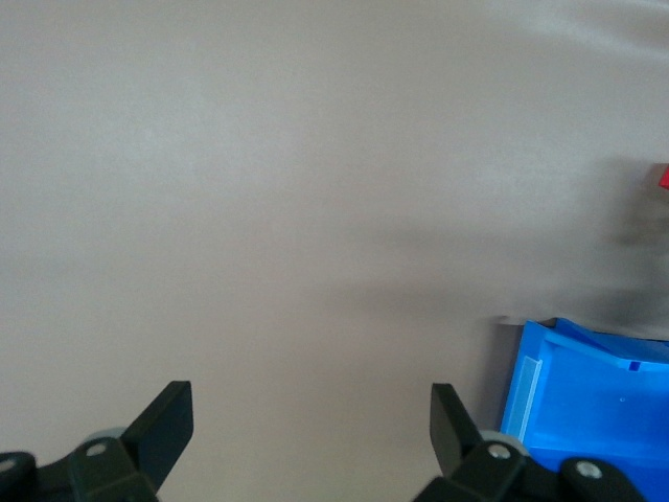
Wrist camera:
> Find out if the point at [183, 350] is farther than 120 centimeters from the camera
no
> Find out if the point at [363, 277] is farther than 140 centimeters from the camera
no
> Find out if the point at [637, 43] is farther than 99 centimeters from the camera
no
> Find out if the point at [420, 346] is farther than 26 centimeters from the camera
yes
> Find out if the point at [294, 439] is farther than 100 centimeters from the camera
no
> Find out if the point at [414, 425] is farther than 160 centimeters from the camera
no
